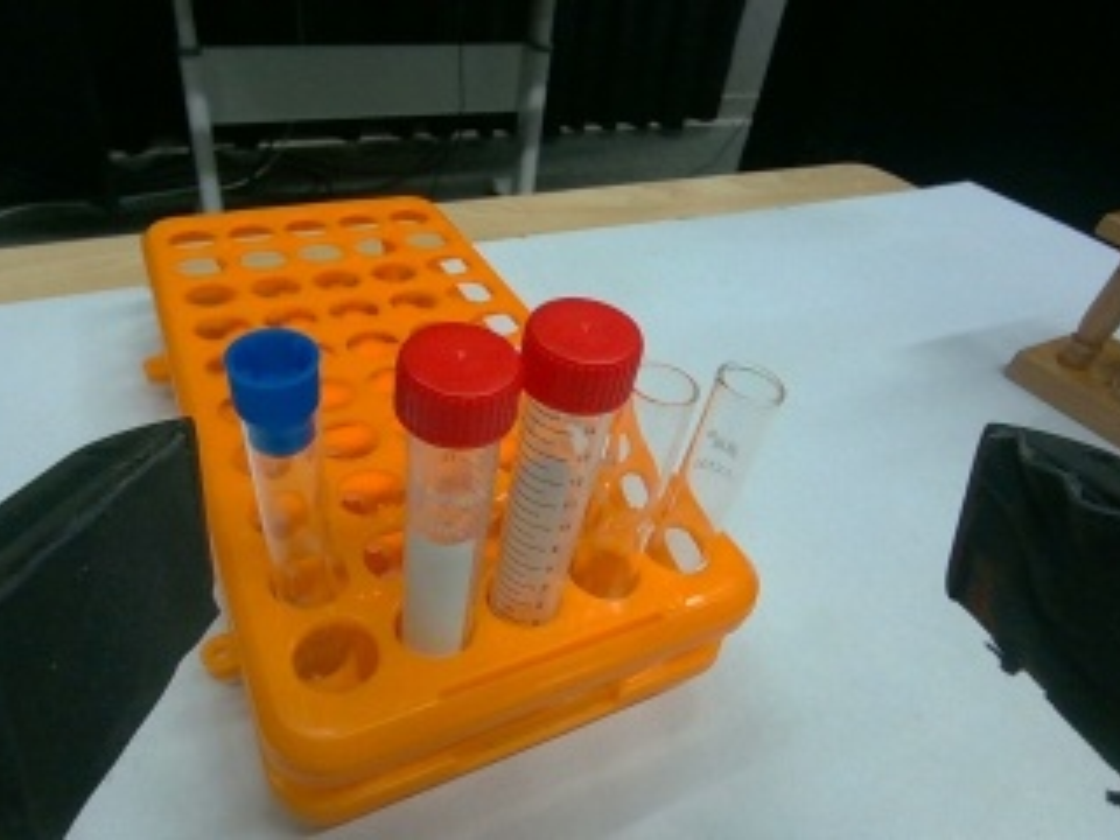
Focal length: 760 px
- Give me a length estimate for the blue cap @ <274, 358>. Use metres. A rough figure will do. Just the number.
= 0.02
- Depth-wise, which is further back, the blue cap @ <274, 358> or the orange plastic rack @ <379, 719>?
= orange plastic rack
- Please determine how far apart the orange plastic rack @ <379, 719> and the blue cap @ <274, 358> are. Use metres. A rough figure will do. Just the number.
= 0.08
